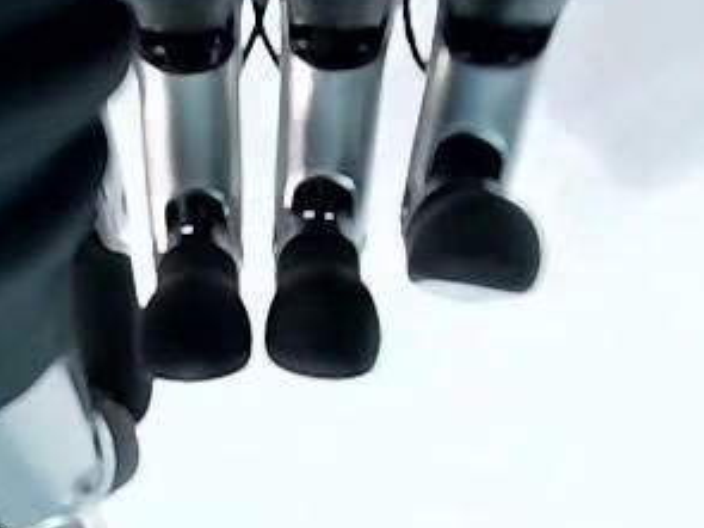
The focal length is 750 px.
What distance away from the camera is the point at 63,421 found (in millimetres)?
109

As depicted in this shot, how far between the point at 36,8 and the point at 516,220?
0.290 feet

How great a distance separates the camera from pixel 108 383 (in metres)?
0.137

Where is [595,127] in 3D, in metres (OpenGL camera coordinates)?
(0.074, 0.041, -0.259)

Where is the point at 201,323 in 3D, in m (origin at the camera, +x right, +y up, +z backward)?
(-0.028, -0.011, -0.136)

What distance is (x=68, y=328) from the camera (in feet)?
0.285

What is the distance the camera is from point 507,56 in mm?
120

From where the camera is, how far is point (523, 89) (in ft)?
0.413

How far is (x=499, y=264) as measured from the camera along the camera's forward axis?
12.9 cm

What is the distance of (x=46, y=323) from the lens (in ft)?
0.262

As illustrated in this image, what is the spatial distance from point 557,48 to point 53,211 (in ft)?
0.721

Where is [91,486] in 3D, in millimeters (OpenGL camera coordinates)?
(-48, -42, -132)

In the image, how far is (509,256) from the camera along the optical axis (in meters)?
0.129

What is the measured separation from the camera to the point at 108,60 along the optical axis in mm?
67
